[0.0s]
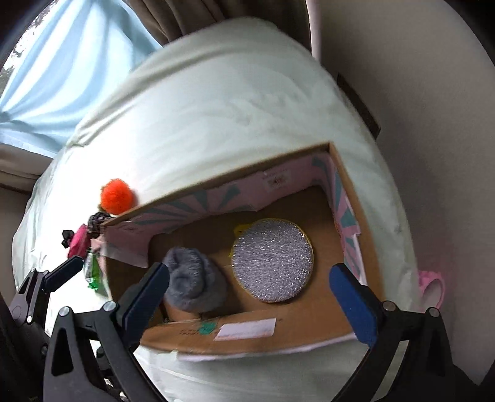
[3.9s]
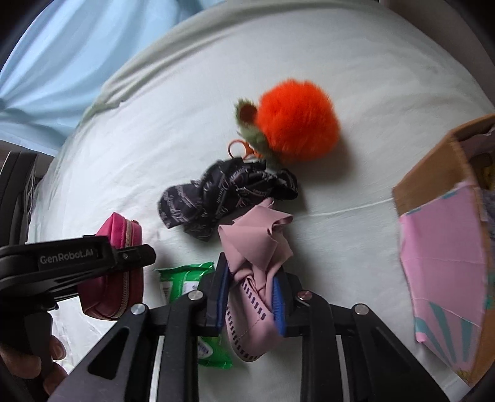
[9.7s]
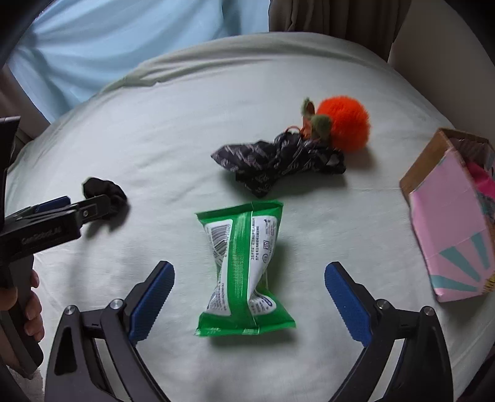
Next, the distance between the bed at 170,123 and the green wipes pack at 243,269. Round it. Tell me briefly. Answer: Roughly 23 cm.
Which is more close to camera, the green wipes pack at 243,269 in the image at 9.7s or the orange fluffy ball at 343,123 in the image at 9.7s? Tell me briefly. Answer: It looks like the green wipes pack is nearer.
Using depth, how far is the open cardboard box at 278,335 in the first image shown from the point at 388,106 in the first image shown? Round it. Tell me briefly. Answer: I'd say 50 cm.
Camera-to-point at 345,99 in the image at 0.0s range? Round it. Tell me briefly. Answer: That's 26 cm.
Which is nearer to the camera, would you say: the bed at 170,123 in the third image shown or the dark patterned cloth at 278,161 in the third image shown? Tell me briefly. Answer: The dark patterned cloth, it seems.
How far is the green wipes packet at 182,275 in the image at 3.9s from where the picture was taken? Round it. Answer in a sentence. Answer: The camera is 14 cm from the green wipes packet at 182,275 in the image at 3.9s.
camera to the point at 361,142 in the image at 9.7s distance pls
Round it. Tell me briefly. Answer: It's roughly 17 cm from the lens.
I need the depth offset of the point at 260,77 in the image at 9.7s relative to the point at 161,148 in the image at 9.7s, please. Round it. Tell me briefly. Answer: Approximately 7 cm.
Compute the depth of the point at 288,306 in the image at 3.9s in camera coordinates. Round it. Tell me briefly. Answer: 7 cm from the camera.
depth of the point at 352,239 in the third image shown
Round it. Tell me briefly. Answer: Somewhere near 15 cm.
